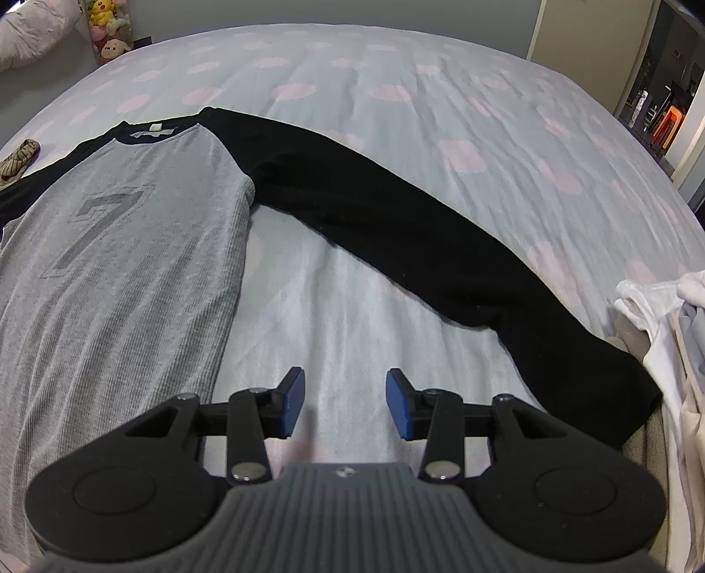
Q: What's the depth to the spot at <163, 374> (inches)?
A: 7.4in
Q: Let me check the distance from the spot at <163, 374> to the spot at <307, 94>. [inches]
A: 16.5in
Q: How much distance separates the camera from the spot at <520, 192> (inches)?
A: 12.5in
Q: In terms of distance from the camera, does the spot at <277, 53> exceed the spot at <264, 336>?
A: yes
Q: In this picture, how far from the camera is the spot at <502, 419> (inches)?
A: 3.0in
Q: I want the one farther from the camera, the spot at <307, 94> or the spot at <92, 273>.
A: the spot at <307, 94>
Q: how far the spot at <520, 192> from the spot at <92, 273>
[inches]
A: 17.2in
